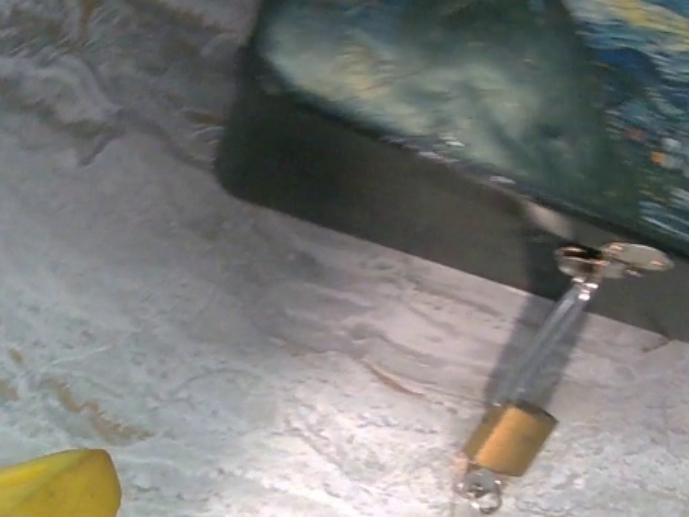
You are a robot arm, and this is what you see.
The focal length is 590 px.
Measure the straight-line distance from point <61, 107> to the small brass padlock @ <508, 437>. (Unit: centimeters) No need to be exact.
About 19 centimeters.

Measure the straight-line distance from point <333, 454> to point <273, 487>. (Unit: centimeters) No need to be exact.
About 2 centimeters.

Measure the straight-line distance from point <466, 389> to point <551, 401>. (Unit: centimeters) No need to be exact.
About 4 centimeters.

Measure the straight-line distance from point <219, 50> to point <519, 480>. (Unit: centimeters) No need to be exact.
About 20 centimeters.

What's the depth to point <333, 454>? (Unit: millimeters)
About 207 millimeters.

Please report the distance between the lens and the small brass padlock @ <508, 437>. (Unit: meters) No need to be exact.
About 0.21 meters.

